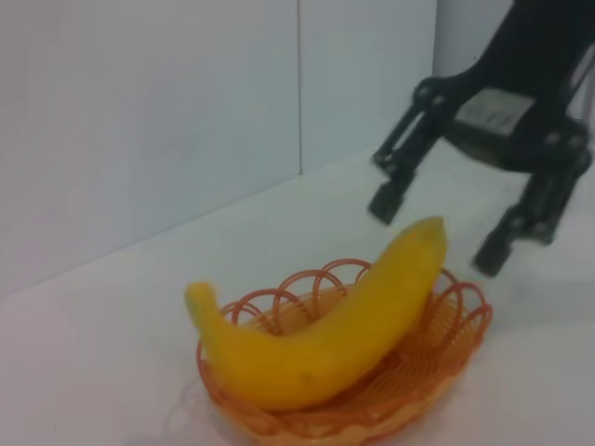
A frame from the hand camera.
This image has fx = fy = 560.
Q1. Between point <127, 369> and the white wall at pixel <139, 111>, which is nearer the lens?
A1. point <127, 369>

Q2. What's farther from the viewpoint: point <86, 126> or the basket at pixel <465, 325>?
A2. point <86, 126>

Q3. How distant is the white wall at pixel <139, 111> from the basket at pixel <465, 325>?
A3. approximately 31.3 cm

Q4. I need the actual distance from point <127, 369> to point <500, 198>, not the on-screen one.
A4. approximately 43.3 cm

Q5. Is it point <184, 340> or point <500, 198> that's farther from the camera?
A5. point <500, 198>

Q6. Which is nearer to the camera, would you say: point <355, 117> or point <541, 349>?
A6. point <541, 349>

